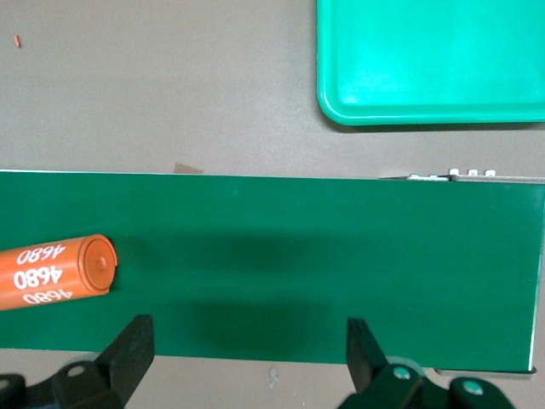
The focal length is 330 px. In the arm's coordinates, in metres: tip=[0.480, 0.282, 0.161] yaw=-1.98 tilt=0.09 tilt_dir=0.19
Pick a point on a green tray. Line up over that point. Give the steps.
Green tray: pixel (247, 267)
Going straight down, the gripper lands at: (266, 276)
Offset right in the picture ≈ -0.014 m
Offset up in the picture ≈ 0.007 m
Picture right, in the arm's axes = (cos(yaw), sin(yaw)) = (cos(-1.98), sin(-1.98)) = (-0.398, -0.917)
Picture up, in the arm's axes = (-sin(yaw), cos(yaw)) = (0.917, -0.398)
Move = offset right × picture right + offset up × picture up = -0.014 × (-0.398, -0.917) + 0.007 × (0.917, -0.398) = (0.012, 0.010) m
New position = tip + move = (0.480, 0.282) + (0.012, 0.010) = (0.492, 0.292) m
Length of the move = √(0.012² + 0.010²) = 0.016 m
Lined up before the move (within 0.02 m)? 0.016 < 0.02, so yes
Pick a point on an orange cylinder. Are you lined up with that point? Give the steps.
Orange cylinder: pixel (72, 268)
Going straight down, the gripper lands at: (266, 276)
Offset right in the picture ≈ -0.126 m
Offset up in the picture ≈ 0.017 m
Picture right, in the arm's axes = (cos(yaw), sin(yaw)) = (cos(-1.98), sin(-1.98)) = (-0.398, -0.917)
Picture up, in the arm's axes = (-sin(yaw), cos(yaw)) = (0.917, -0.398)
Move = offset right × picture right + offset up × picture up = -0.126 × (-0.398, -0.917) + 0.017 × (0.917, -0.398) = (0.066, 0.109) m
New position = tip + move = (0.480, 0.282) + (0.066, 0.109) = (0.546, 0.391) m
Length of the move = √(0.066² + 0.109²) = 0.127 m
Lined up (within 0.02 m)? 0.127 ≥ 0.02, so no
